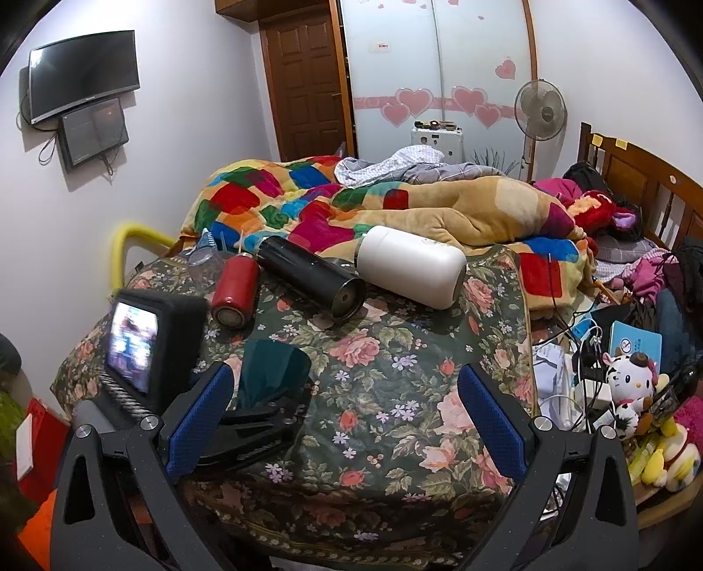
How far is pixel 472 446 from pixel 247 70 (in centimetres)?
308.6

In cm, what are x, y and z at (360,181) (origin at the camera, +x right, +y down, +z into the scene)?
(6.5, -40.1, 94.6)

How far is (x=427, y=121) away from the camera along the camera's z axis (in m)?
1.64

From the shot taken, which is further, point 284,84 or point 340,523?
point 284,84

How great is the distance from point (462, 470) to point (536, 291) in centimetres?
44.6

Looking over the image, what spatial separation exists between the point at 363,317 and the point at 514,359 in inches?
9.43

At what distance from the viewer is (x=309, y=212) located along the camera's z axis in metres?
0.75

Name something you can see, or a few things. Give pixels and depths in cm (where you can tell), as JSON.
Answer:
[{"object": "floral cloth", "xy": [396, 395], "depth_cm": 27.2}, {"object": "teal cup", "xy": [273, 366], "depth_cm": 24.7}, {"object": "patchwork quilt", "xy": [308, 197]}]

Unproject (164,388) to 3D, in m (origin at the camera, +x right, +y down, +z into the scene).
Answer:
(-0.078, 0.043, 0.094)

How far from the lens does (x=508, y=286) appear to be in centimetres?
42.2

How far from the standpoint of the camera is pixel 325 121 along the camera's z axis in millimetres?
2381

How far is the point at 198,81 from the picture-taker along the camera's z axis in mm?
1377

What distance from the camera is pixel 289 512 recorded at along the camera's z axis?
0.27 metres

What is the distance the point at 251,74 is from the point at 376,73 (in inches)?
54.31

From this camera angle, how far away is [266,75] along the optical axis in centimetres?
209.8

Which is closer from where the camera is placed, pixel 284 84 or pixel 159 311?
pixel 159 311

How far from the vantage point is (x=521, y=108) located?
1.09 metres

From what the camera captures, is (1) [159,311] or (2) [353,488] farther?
(2) [353,488]
